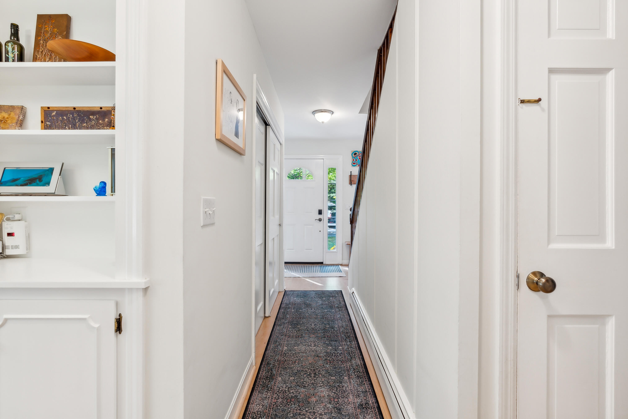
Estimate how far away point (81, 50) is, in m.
1.22
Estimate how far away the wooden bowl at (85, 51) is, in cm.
127.5
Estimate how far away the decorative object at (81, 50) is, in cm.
127.5
